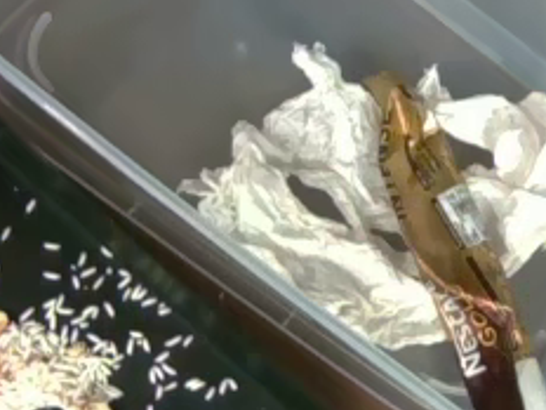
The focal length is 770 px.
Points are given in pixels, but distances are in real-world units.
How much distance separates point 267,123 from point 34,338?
134mm

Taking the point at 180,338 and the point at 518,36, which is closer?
the point at 180,338

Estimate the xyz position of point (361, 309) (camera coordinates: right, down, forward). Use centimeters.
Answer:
(4.0, 4.7, 34.4)

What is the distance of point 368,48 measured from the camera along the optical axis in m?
0.389

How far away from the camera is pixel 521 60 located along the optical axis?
38.5cm

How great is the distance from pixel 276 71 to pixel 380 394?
163 millimetres

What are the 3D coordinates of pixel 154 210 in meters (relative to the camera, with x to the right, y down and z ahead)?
(-0.050, 0.002, 0.360)

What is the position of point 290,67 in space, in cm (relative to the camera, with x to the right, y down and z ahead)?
(1.0, -6.8, 38.7)

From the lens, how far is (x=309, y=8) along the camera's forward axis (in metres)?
0.394

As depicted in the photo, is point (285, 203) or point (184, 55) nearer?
point (285, 203)

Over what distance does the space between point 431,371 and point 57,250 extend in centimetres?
17.3

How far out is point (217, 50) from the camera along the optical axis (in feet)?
1.273

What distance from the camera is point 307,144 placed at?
36.6 cm

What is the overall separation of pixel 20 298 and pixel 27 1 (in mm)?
138

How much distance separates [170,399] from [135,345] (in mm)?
28

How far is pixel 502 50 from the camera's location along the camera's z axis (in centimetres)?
38.7

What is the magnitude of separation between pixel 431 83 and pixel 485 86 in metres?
0.040

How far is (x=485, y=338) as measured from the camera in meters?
0.316

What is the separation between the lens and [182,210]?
0.280 metres

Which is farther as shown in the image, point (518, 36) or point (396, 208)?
point (518, 36)

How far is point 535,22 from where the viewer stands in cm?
36.0
